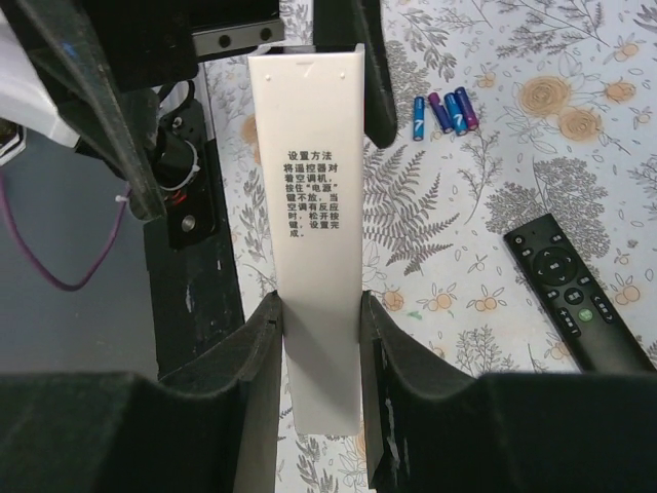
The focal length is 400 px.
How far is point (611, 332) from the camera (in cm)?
27.5
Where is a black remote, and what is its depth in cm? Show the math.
Location: (603, 346)
Edges: (553, 321), (601, 288)
Apparent span = √((601 − 553)² + (321 − 288)²) = 58 px
Actual span ≈ 3.9 cm
Depth = focal length × actual span / apparent span = 400 × 3.9 / 58 = 26.9 cm
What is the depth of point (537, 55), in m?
0.36
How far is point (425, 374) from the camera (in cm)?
7.6
